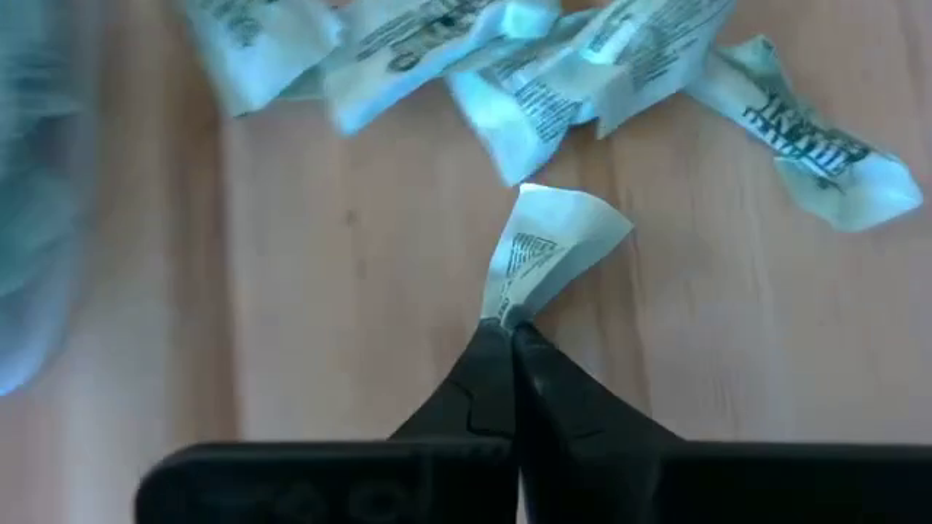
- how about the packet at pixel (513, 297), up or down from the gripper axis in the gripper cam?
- up
